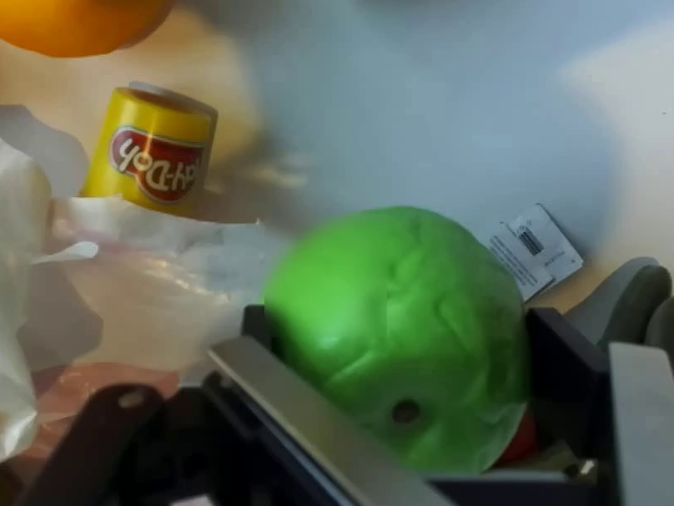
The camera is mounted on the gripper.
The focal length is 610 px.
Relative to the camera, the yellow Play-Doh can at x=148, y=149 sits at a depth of 22 cm.
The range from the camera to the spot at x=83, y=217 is 20 cm.
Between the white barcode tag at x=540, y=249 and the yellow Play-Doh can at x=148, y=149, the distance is 17 cm.
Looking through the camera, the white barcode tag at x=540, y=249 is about 27 cm away.
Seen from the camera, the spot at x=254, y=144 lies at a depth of 26 cm.
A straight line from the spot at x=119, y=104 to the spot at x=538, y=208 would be 17 cm long.
